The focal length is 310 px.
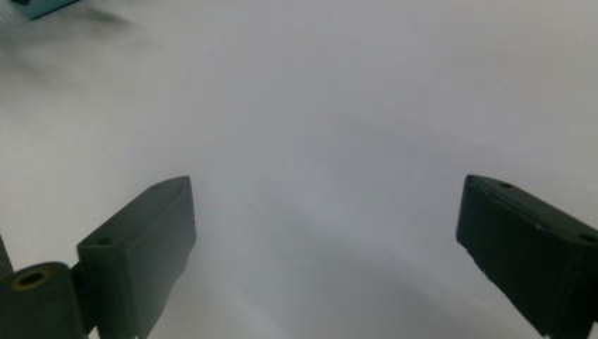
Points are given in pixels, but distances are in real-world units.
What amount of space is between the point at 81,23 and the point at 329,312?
13.75 inches

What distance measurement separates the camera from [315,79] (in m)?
0.207

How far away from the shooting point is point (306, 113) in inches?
7.46

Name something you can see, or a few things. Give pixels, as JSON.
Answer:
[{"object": "blue basket", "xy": [35, 4]}]

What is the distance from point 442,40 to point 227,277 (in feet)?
0.679

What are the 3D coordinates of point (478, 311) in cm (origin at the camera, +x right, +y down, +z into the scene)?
(7.0, 5.5, 11.7)

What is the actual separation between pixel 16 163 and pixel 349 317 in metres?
0.225

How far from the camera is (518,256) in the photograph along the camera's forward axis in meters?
0.073

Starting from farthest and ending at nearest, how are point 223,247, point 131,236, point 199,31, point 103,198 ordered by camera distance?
point 199,31
point 103,198
point 223,247
point 131,236

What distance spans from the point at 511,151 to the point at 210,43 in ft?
0.733

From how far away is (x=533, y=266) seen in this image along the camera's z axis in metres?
0.068

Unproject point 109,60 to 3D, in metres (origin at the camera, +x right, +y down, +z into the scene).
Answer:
(-0.158, -0.091, 0.254)

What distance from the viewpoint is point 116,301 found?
0.199 ft

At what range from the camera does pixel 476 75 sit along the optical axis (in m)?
0.190

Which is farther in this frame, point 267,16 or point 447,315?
point 267,16

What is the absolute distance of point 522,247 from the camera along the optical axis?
0.234 feet

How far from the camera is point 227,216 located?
0.155 m

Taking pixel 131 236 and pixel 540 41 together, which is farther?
pixel 540 41
